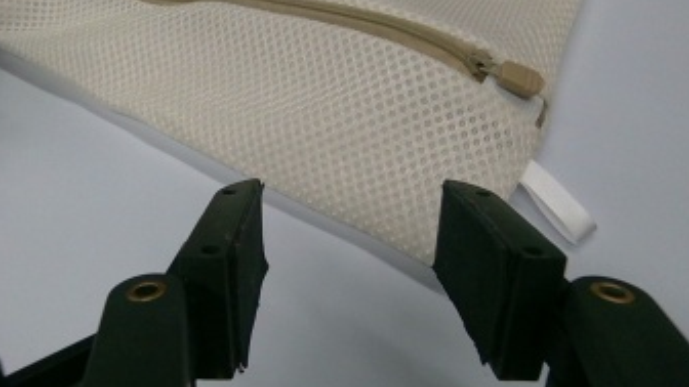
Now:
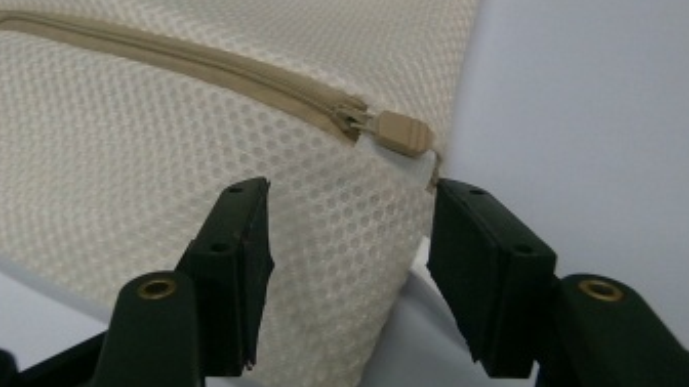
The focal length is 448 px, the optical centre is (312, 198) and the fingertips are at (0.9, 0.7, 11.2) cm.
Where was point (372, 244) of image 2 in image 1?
[491, 155]
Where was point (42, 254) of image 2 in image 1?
[238, 152]
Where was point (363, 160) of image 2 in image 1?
[488, 94]
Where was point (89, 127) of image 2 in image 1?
[276, 66]
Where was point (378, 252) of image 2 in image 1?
[496, 161]
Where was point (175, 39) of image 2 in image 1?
[345, 5]
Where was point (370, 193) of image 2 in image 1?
[492, 119]
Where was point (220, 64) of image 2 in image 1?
[382, 21]
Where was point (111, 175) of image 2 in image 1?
[294, 97]
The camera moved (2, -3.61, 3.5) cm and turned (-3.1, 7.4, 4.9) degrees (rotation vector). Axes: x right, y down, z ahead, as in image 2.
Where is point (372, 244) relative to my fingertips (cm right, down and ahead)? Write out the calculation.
Same point in image 1: (491, 155)
Lens distortion: small
With the camera's turn undone = (491, 155) rotated by (3.1, -7.4, -4.9) degrees = (423, 120)
Shift in y = 120 − 244 = -124 px
Pixels from centre = 120 − 198 = -78 px
Depth = (focal length × move down − pixels from centre × move ahead) ÷ shift = (448 × (-3.61) − (-78) × 3.5) ÷ (-124) = (-1617.28 − (-273)) ÷ (-124) = -1344.28 ÷ (-124) = 10.8 cm
Right of the camera = (x − centre x) × depth ÷ focal length = (372 − 312) × 10.8 ÷ 448 = 1.4 cm
Down from the camera = (y − centre y) × depth ÷ focal length = (244 − 198) × 10.8 ÷ 448 = 1.1 cm
From the fingertips = (right, down, depth) − fingertips = (1.4, 1.1, 10.8) − (0.9, 0.7, 11.2) = (0.5, 0.4, -0.4) cm
Would the fingertips close on that exact spot? yes
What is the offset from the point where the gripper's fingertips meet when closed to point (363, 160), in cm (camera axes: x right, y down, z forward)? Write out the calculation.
Same point in image 1: (488, 94)
Lens distortion: small
With the camera's turn undone = (488, 94) rotated by (3.1, -7.4, -4.9) degrees = (416, 61)
Shift in y = 61 − 160 = -99 px
Pixels from centre = 61 − 198 = -137 px
Depth = (focal length × move down − pixels from centre × move ahead) ÷ shift = (448 × (-3.61) − (-137) × 3.5) ÷ (-99) = (-1617.28 − (-479.5)) ÷ (-99) = -1137.78 ÷ (-99) = 11.5 cm
Right of the camera = (x − centre x) × depth ÷ focal length = (363 − 312) × 11.5 ÷ 448 = 1.3 cm
Down from the camera = (y − centre y) × depth ÷ focal length = (160 − 198) × 11.5 ÷ 448 = -1.0 cm
From the fingertips = (right, down, depth) − fingertips = (1.3, -1.0, 11.5) − (0.9, 0.7, 11.2) = (0.4, -1.7, 0.3) cm
Would the fingertips close on that exact spot? maybe
